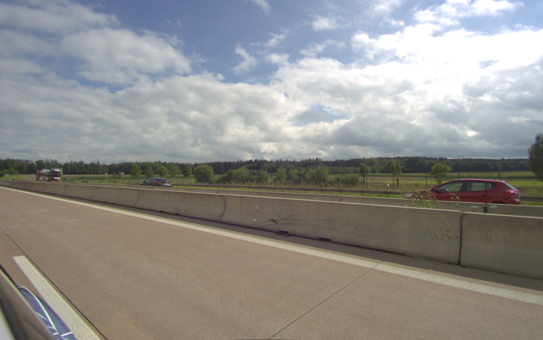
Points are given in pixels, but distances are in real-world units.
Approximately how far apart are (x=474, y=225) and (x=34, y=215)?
1363 centimetres

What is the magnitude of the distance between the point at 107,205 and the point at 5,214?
3.79 metres

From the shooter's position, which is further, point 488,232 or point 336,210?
point 336,210

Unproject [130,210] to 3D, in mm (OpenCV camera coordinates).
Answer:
(-5660, 1676, 11643)

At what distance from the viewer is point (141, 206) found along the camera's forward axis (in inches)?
468

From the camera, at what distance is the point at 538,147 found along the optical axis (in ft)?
167

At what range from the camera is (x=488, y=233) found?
4.33 m

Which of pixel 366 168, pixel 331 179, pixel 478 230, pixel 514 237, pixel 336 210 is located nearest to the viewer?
pixel 514 237

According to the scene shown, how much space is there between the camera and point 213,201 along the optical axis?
8930mm

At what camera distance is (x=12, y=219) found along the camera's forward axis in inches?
384

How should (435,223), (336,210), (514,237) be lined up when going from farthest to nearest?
(336,210) → (435,223) → (514,237)

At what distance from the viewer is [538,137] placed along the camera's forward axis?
168ft

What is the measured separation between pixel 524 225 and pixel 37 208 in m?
17.2

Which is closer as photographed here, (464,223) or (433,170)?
(464,223)

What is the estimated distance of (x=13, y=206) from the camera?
14287mm

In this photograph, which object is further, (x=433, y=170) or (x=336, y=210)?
(x=433, y=170)

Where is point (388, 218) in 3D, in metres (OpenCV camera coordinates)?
(2.29, 0.91, 5.35)

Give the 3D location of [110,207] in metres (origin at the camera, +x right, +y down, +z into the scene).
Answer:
(-7.25, 1.73, 13.05)

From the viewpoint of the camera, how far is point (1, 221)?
30.7 feet

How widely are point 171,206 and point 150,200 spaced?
1.84 meters

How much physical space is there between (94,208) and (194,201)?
614cm

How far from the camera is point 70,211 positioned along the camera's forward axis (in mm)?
11690

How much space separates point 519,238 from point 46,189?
3059 centimetres
